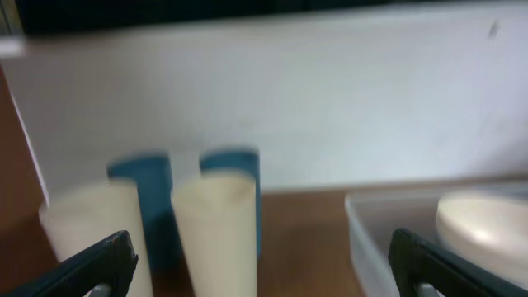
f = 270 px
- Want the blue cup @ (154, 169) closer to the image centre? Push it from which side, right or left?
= left
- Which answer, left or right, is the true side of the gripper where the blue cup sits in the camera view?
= left
